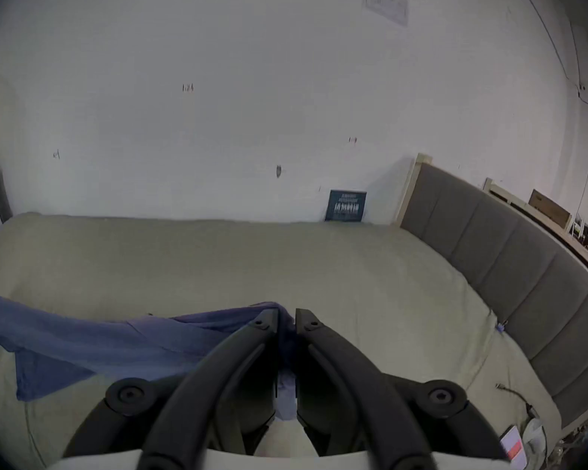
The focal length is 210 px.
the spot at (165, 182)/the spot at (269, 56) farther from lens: The spot at (165, 182)
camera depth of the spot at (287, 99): 61.0 centimetres
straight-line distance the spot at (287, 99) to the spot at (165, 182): 52.2 centimetres
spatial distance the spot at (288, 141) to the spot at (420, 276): 62.7 centimetres
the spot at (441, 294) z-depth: 50.8 centimetres
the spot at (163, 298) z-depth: 40.6 centimetres
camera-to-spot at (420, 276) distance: 57.7 centimetres
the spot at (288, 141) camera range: 69.3 centimetres
